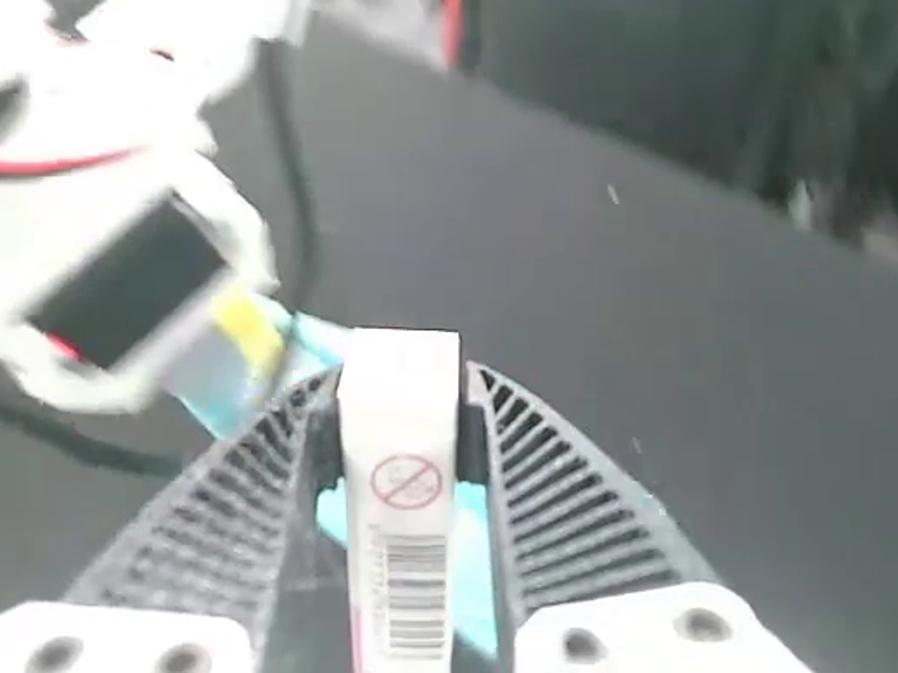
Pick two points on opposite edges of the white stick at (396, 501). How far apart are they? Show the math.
Actual size ≈ 1.7 cm
Opposite edges: (348, 501), (452, 501)
Apparent size = 452 - 348 = 104 px
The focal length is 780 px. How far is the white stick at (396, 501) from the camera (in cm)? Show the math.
Depth = focal length * actual size / apparent size = 780 * 1.7 / 104 = 12.8 cm
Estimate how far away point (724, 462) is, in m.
0.364
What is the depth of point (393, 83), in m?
0.588
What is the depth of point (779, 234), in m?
0.471
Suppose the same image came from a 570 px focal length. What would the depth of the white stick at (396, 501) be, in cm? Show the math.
Depth = focal length * actual size / apparent size = 570 * 1.7 / 104 = 9.3 cm
